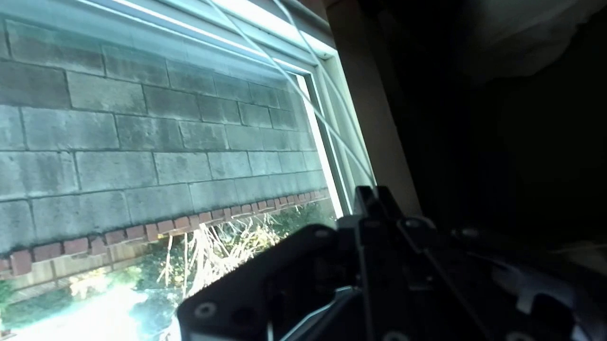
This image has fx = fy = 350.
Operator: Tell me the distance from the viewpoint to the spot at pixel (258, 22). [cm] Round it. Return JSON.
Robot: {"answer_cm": 47}
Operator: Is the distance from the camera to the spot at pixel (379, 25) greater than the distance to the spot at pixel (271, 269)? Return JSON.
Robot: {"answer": true}
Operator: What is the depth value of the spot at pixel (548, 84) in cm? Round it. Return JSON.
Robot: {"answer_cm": 110}
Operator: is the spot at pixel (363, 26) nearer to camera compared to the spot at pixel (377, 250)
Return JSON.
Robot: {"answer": false}
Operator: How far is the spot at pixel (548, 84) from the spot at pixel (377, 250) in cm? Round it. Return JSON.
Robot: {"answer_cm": 128}
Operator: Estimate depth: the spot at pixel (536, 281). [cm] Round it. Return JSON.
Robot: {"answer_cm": 10}
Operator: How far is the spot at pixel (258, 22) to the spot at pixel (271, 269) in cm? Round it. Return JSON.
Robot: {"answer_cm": 44}
